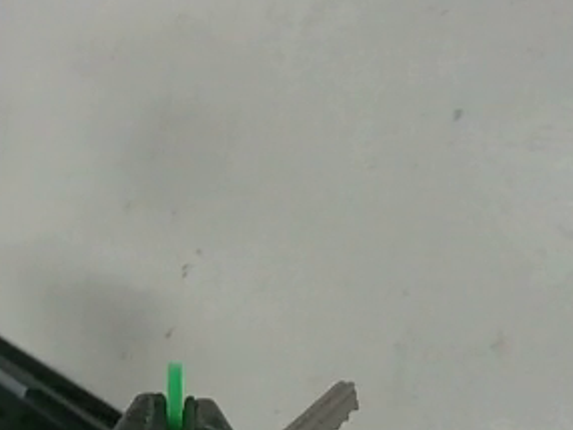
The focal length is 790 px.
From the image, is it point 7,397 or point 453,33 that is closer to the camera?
point 453,33

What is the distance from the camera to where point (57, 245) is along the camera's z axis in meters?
0.609

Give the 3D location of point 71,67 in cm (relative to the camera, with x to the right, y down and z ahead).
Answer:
(-17.4, -11.9, 63.6)

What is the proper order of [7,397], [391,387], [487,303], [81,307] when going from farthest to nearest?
[7,397] → [81,307] → [391,387] → [487,303]

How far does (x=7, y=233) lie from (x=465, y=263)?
441 millimetres

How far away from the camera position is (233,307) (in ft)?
1.530

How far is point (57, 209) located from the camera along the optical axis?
2.033ft

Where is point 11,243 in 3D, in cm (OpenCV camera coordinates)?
(-23.7, 2.3, 66.1)

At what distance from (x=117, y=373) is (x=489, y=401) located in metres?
0.276

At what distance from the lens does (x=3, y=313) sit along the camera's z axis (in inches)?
25.81

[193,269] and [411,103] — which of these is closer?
[411,103]

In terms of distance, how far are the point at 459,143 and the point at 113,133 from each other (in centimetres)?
28.5

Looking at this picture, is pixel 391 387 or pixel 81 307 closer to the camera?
pixel 391 387

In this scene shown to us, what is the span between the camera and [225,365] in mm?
462

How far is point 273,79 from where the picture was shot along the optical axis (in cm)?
47.6

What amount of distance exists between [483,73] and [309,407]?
0.186 m

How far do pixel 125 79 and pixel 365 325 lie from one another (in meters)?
0.283

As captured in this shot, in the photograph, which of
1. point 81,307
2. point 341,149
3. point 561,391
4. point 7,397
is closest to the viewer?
point 561,391

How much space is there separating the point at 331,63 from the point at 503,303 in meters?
0.168

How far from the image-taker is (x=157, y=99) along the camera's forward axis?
1.807 feet

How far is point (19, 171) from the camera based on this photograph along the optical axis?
67.0 cm

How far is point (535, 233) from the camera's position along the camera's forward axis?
1.153 ft

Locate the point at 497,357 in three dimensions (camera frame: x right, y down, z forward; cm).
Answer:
(9.1, 6.3, 35.2)
